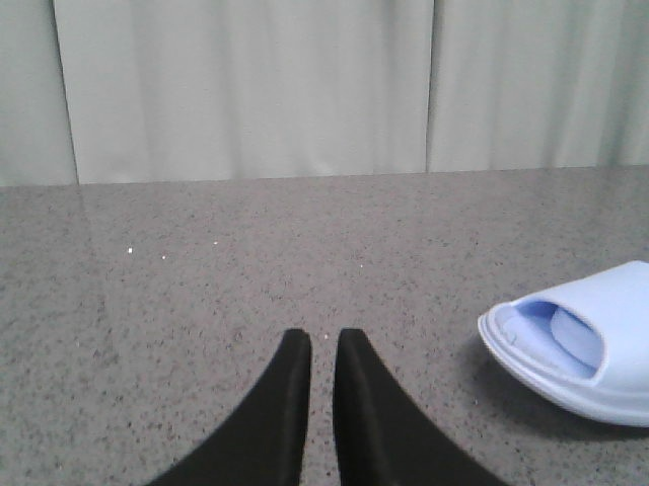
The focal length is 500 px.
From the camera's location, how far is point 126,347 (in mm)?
316

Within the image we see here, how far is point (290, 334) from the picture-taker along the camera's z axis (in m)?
0.108

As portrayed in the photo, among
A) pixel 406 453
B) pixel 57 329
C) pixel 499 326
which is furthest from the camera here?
pixel 57 329

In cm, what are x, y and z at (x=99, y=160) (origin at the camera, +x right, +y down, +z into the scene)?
(-26.4, -7.3, 58.9)

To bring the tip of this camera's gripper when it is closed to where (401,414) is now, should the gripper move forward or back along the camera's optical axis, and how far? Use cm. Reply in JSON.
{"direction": "back", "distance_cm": 3.7}

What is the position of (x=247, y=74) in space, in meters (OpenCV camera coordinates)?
(-0.093, -0.179, 0.604)

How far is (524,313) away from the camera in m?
0.317

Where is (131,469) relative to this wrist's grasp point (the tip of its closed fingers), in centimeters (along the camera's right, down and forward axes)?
(-8.9, 8.1, 11.7)

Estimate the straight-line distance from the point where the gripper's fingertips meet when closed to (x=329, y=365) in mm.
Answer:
197

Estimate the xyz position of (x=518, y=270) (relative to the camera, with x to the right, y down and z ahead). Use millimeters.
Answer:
(164, 41, 424)

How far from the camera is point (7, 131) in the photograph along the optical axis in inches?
21.98

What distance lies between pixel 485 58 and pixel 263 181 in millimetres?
319

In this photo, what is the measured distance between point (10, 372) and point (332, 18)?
470mm

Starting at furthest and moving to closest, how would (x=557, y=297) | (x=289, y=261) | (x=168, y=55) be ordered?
(x=168, y=55)
(x=289, y=261)
(x=557, y=297)

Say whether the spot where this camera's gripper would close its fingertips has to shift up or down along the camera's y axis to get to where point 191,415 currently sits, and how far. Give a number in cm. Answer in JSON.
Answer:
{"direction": "down", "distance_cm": 6.8}

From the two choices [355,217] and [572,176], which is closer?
[355,217]

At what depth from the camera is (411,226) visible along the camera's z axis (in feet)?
1.654

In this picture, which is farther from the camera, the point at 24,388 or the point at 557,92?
the point at 557,92

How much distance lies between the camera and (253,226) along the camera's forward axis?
49.4 cm

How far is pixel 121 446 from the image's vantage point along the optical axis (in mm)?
246

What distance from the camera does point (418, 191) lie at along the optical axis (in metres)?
0.603

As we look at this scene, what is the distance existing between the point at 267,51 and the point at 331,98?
9.4 cm

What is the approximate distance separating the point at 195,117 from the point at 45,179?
188 mm

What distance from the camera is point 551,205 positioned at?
57.1cm

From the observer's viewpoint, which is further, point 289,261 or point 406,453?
point 289,261

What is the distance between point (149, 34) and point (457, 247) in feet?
1.292

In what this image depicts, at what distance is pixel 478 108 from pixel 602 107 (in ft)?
0.596
